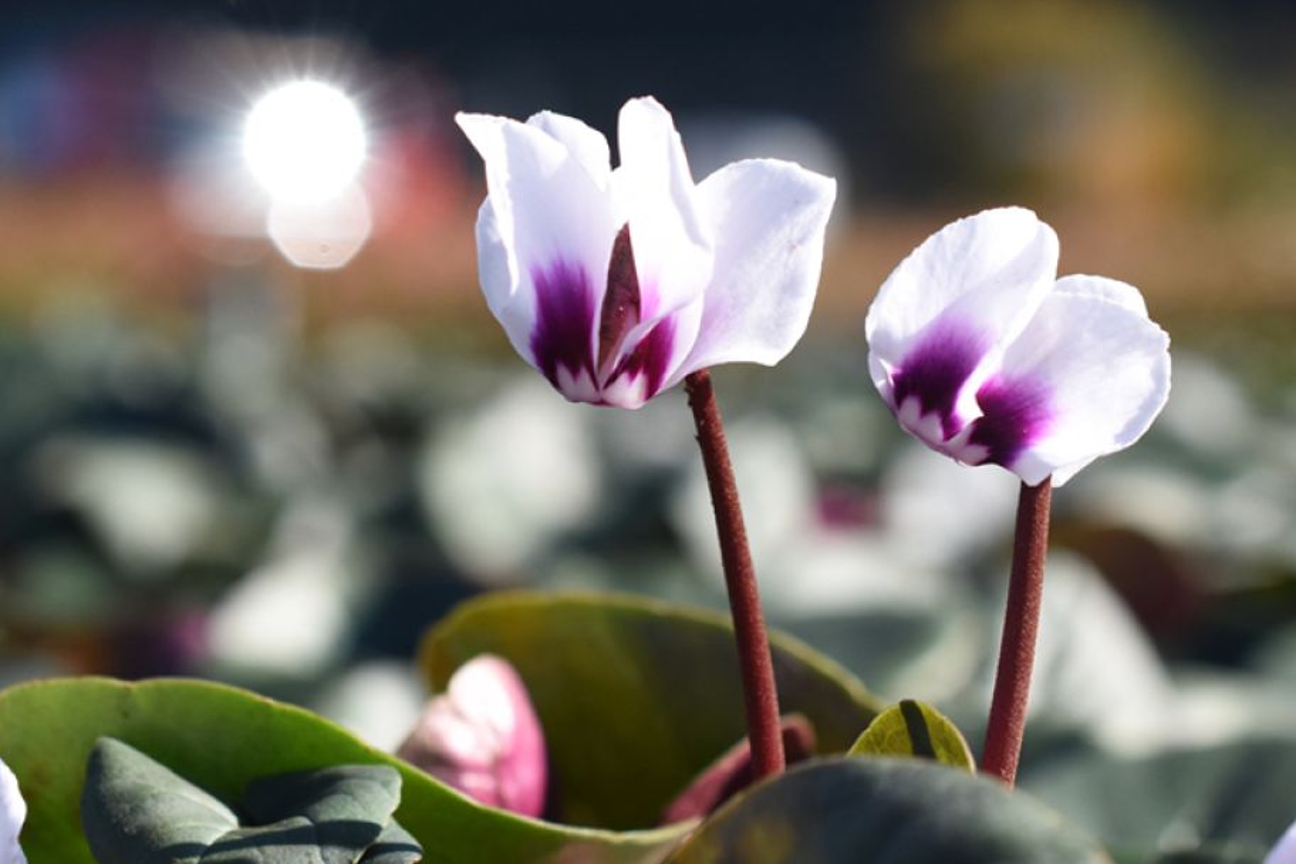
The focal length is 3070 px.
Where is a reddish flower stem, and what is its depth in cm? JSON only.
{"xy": [739, 581], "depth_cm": 20.9}
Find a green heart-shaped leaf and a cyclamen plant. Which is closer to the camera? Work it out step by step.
Green heart-shaped leaf: at (634, 691), depth ≈ 26.7 cm
Cyclamen plant: at (654, 294), depth ≈ 20.5 cm
Compare the depths: 20.5 < 26.7
Answer: cyclamen plant
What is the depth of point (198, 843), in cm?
20.8
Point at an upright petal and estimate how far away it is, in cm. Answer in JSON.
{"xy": [544, 242], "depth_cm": 20.6}
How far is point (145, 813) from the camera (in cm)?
21.1
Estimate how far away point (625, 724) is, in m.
0.27
